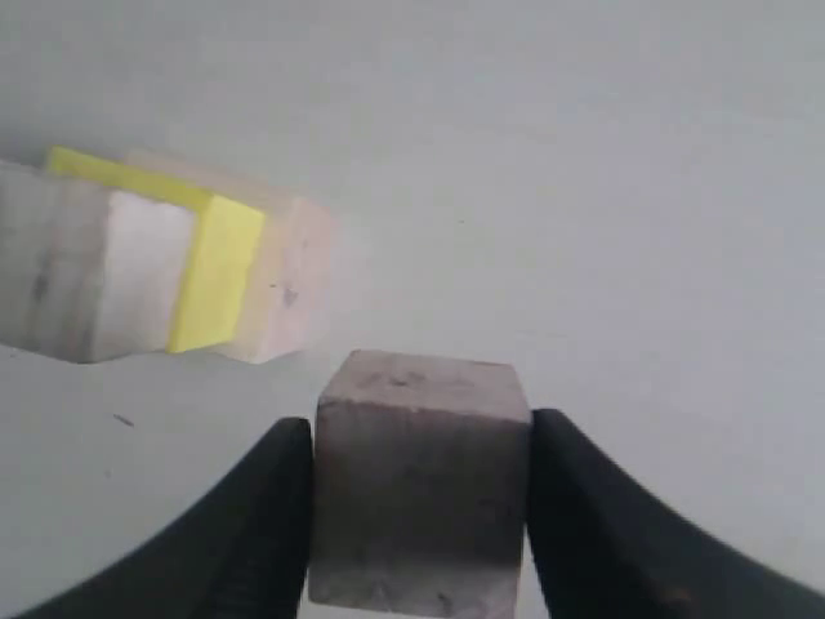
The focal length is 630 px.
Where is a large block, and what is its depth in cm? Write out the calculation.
Location: (422, 437)
Edges: (316, 477), (525, 493)
Span in the image = √((525 - 316)² + (493 - 477)²) = 210 px
Real span ≈ 3.5 cm
Distance = focal length · real span / span in the image = 630 · 3.5 / 210 = 10.5 cm
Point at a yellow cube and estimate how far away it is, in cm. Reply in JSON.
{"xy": [227, 232], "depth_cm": 24.0}
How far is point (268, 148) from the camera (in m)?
0.359
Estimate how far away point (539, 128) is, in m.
0.345
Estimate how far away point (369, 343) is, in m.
0.355
